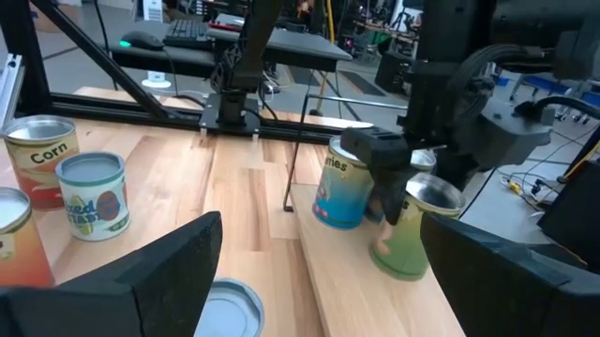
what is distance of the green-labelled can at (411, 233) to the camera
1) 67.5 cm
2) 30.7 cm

2) 30.7 cm

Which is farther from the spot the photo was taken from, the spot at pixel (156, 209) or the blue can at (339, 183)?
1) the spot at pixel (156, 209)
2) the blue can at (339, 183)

1) the spot at pixel (156, 209)

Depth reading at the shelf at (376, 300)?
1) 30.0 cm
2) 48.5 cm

1) 30.0 cm

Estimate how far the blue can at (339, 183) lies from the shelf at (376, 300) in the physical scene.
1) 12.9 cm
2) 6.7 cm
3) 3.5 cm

1) 12.9 cm

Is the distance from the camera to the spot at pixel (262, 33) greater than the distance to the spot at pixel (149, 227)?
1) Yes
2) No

1) Yes

